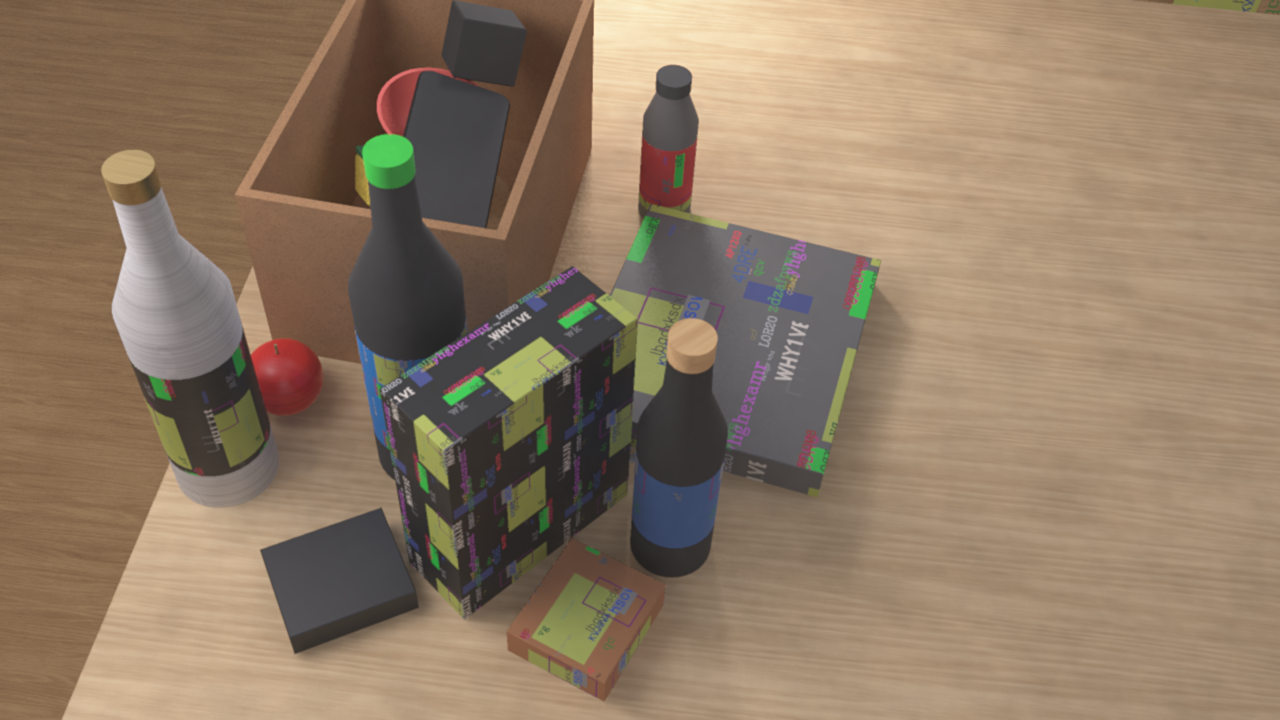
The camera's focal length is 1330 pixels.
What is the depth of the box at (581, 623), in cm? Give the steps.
Actual span ≈ 9.0 cm
Opposite edges: (551, 673), (619, 562)
Span in pixels = sqrt((619 - 551)^2 + (673 - 562)^2) = 130 px
Distance = focal length * actual span / span in pixels = 1330 * 9.0 / 130 = 92.1 cm
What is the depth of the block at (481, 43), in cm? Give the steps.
Actual span ≈ 6.3 cm
Opposite edges: (445, 37), (521, 51)
Span in pixels = sqrt((521 - 445)^2 + (51 - 37)^2) = 77 px
Distance = focal length * actual span / span in pixels = 1330 * 6.3 / 77 = 108.8 cm
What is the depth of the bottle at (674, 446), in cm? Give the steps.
Actual span ≈ 5.8 cm
Opposite edges: (636, 441), (724, 454)
Span in pixels = sqrt((724 - 636)^2 + (454 - 441)^2) = 89 px
Distance = focal length * actual span / span in pixels = 1330 * 5.8 / 89 = 86.7 cm
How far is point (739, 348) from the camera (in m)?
1.067
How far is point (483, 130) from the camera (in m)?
1.064
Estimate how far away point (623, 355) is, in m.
0.872
